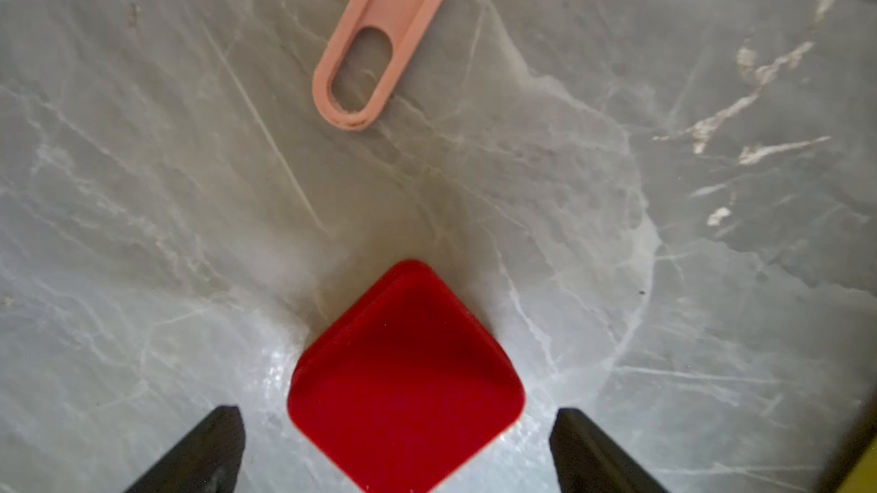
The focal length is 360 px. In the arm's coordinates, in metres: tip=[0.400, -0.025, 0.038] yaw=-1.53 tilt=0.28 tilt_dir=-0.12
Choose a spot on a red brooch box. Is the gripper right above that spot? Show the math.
Red brooch box: at (405, 391)
Going straight down, the gripper lands at: (390, 395)
Offset right in the picture ≈ 0.005 m
Offset up in the picture ≈ 0.001 m
Picture right, in the arm's axes = (cos(yaw), sin(yaw)) = (cos(-1.53), sin(-1.53)) = (0.041, -0.999)
Picture up, in the arm's axes = (-sin(yaw), cos(yaw)) = (0.999, 0.041)
Move = offset right × picture right + offset up × picture up = 0.005 × (0.041, -0.999) + 0.001 × (0.999, 0.041) = (0.001, -0.005) m
Goal = tip + move = (0.400, -0.025) + (0.001, -0.005) = (0.401, -0.030) m
Length of the move = √(0.001² + (-0.005)²) = 0.005 m
Lined up (within 0.02 m)? 0.005 < 0.02, so yes
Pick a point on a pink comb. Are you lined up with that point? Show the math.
Pink comb: at (392, 18)
Going straight down, the gripper lands at: (390, 395)
Offset right in the picture ≈ 0.002 m
Offset up in the picture ≈ 0.101 m
Picture right, in the arm's axes = (cos(yaw), sin(yaw)) = (cos(-1.53), sin(-1.53)) = (0.041, -0.999)
Picture up, in the arm's axes = (-sin(yaw), cos(yaw)) = (0.999, 0.041)
Move = offset right × picture right + offset up × picture up = 0.002 × (0.041, -0.999) + 0.101 × (0.999, 0.041) = (0.101, 0.002) m
Goal = tip + move = (0.400, -0.025) + (0.101, 0.002) = (0.501, -0.023) m
Length of the move = √(0.101² + 0.002²) = 0.101 m
Lined up (within 0.02 m)? 0.101 ≥ 0.02, so no
